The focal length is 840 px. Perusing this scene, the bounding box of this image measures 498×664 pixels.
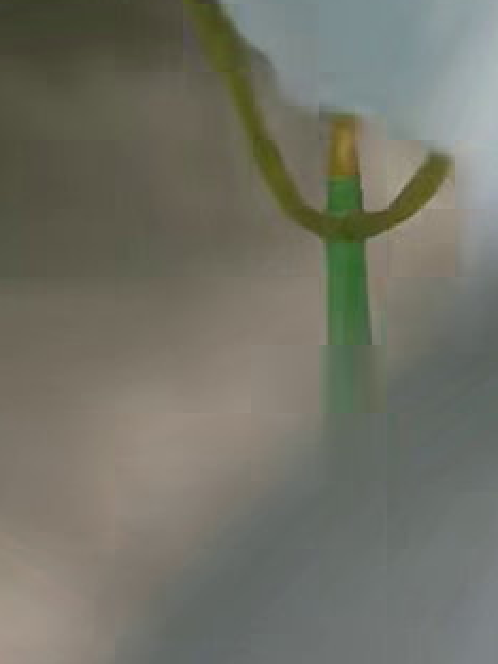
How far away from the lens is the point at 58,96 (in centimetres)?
10.8

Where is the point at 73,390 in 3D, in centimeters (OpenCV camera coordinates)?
(-2.3, 0.8, 11.4)

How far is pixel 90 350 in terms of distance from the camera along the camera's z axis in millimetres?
113

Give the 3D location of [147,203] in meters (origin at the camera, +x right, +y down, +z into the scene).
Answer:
(-0.013, -0.016, 0.107)

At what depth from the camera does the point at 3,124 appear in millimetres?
111

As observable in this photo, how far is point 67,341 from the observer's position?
0.114 m

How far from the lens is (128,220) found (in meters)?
0.108

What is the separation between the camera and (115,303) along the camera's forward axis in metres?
0.111

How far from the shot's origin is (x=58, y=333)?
114 mm

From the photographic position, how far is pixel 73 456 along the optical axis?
116mm

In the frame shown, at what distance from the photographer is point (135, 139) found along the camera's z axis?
10.6 centimetres

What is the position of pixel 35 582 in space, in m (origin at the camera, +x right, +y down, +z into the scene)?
(-0.029, 0.034, 0.121)
